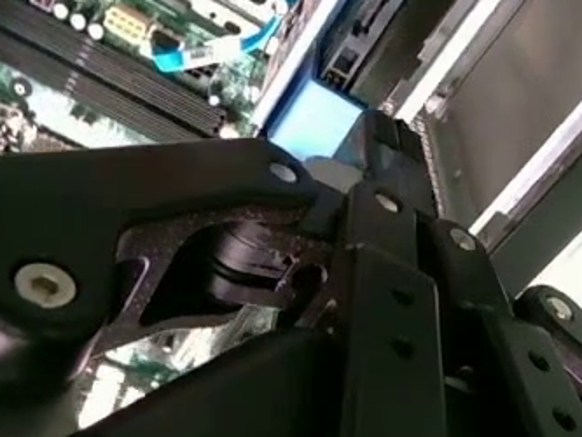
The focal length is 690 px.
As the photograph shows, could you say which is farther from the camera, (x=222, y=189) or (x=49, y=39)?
(x=49, y=39)

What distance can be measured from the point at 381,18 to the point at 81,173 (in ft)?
0.436

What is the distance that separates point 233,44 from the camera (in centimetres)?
29.8

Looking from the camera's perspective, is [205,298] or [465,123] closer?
[205,298]

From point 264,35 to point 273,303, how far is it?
20.1 cm

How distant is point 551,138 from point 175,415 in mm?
165

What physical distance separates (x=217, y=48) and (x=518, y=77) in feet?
0.438

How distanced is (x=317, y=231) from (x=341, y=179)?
2.2 centimetres

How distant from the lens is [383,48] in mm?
205

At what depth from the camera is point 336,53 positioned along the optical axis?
208mm

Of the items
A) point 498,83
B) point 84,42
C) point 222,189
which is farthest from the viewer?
point 84,42

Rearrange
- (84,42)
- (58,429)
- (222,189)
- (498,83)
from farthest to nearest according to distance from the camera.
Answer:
(84,42)
(498,83)
(222,189)
(58,429)

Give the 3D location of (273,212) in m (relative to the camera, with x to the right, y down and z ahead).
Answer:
(-0.003, -0.001, 0.109)

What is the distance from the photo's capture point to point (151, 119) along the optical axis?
1.215 feet

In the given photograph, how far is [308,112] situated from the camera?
215 mm

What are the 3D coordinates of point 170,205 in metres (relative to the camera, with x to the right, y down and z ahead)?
(-0.016, -0.002, 0.095)

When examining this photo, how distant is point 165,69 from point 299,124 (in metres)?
0.114

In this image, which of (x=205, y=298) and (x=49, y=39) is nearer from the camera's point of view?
(x=205, y=298)

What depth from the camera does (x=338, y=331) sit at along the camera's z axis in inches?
3.49

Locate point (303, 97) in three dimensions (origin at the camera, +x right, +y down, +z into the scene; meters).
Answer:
(0.004, -0.037, 0.213)

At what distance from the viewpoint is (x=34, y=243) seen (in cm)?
7.7

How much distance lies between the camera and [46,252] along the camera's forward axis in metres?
0.077

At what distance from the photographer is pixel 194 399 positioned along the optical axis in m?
0.074
